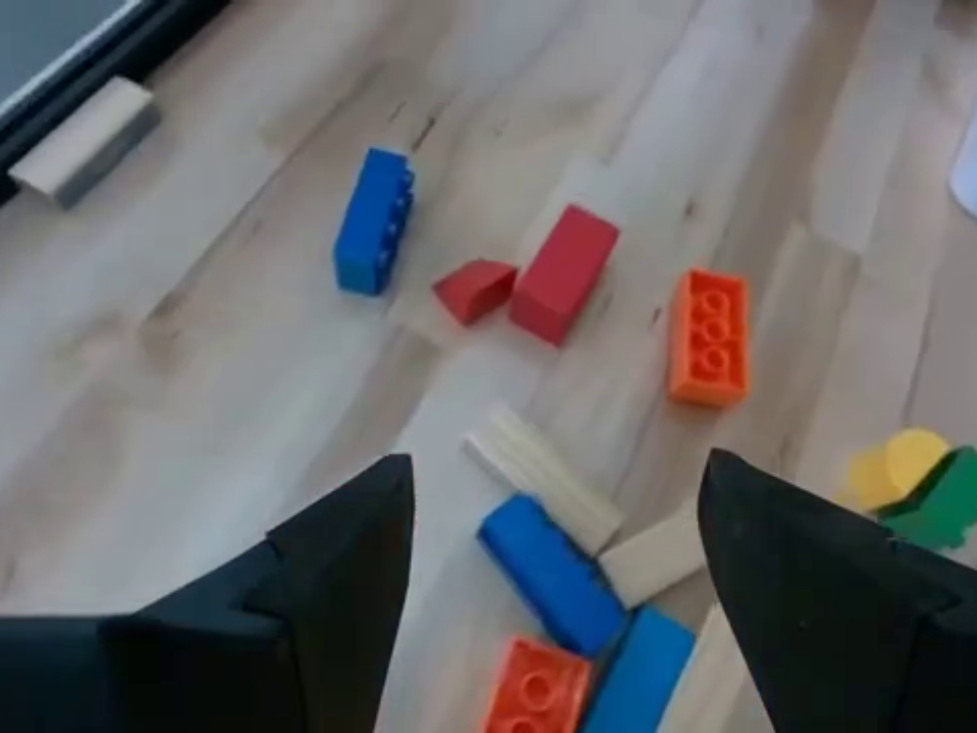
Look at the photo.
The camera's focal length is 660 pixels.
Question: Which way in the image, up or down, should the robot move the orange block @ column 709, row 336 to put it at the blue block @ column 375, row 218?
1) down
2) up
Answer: 2) up

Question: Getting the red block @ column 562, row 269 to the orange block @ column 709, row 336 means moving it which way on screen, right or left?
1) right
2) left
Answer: 1) right

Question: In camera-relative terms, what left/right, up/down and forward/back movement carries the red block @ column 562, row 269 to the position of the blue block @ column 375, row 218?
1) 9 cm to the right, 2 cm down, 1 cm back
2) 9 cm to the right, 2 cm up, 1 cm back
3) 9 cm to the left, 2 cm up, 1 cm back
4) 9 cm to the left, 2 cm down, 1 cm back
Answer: 3) 9 cm to the left, 2 cm up, 1 cm back

